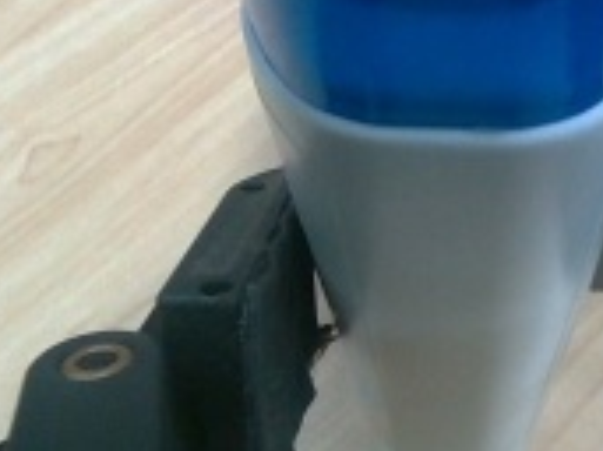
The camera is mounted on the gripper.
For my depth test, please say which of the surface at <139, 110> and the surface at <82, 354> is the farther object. surface at <139, 110>
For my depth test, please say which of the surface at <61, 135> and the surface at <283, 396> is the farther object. surface at <61, 135>
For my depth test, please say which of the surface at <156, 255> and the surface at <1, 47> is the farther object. surface at <1, 47>
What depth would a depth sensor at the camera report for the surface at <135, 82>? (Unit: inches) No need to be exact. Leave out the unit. 10
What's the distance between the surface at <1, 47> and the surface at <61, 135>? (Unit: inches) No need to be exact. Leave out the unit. 2
